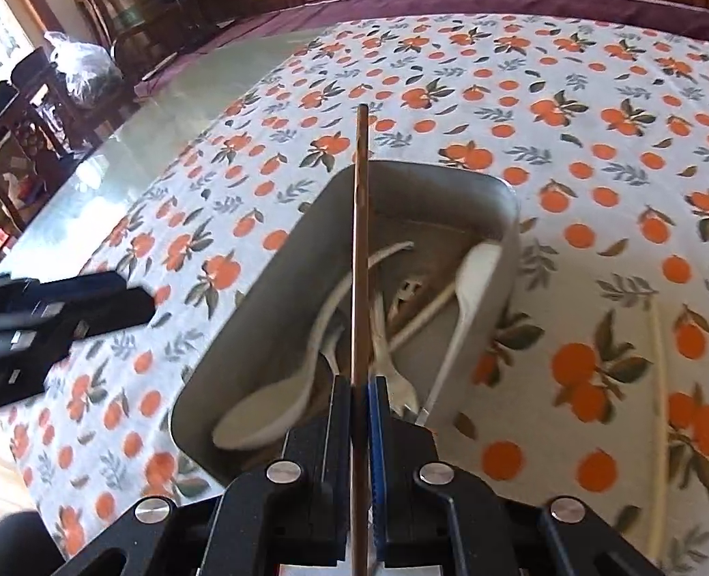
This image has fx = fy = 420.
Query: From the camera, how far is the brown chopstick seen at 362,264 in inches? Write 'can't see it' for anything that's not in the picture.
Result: 5.8
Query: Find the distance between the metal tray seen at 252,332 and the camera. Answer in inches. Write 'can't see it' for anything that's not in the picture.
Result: 9.3
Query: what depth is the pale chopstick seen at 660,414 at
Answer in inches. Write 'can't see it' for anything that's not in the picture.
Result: 6.5
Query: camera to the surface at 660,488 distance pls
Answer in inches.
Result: 5.7
